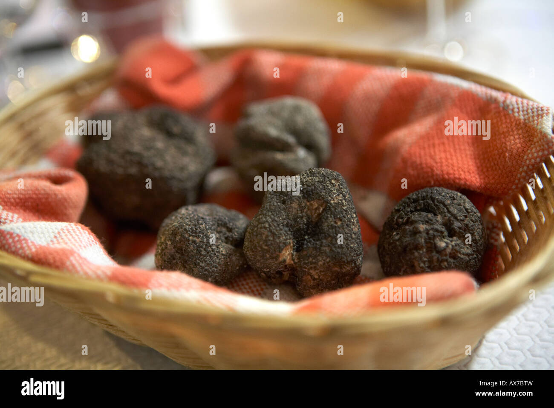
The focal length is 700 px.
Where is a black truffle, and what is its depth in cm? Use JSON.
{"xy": [147, 164], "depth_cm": 31.8}
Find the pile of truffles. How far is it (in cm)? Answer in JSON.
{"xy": [282, 219], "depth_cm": 27.5}
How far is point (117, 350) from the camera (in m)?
0.298
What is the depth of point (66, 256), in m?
0.257
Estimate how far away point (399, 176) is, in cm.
30.8
